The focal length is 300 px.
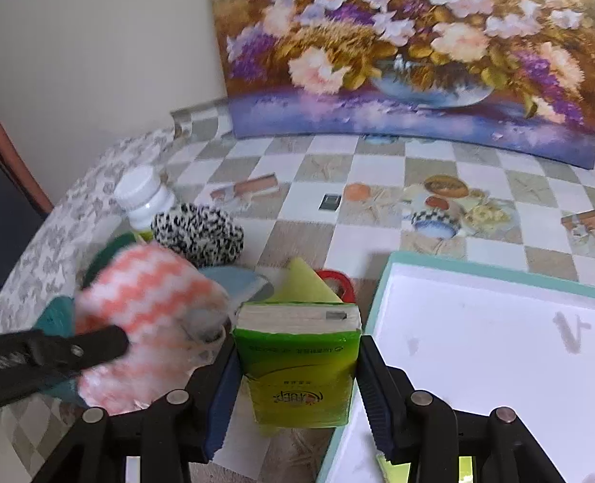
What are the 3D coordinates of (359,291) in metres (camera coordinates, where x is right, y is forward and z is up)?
(0.052, 0.242, -0.042)

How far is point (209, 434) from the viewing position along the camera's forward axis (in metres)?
0.063

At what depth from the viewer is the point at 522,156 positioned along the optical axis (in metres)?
0.308

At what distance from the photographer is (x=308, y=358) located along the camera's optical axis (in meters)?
0.101

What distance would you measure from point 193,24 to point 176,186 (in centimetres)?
32.6

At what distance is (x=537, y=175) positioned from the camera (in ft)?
0.918

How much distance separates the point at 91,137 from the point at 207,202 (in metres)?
0.680

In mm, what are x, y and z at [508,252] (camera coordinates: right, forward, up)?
(201, 229, -7)

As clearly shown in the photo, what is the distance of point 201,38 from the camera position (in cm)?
43.7

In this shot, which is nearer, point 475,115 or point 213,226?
point 213,226

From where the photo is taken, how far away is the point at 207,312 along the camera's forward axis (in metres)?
0.167

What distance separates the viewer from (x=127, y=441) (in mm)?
57

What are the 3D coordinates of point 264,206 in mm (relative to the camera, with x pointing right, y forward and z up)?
(-38, 340, 41)

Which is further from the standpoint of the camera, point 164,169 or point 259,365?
point 164,169

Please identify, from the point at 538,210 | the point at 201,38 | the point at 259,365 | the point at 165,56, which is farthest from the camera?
the point at 165,56

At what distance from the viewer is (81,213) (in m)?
0.470

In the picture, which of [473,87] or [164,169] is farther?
[164,169]

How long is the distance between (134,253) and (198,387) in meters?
0.099

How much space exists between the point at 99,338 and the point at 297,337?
0.341ft

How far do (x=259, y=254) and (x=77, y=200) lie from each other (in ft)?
1.680

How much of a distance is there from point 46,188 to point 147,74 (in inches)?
42.39

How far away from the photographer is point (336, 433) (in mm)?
150

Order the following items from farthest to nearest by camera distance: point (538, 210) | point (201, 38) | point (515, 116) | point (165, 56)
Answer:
point (165, 56), point (201, 38), point (515, 116), point (538, 210)
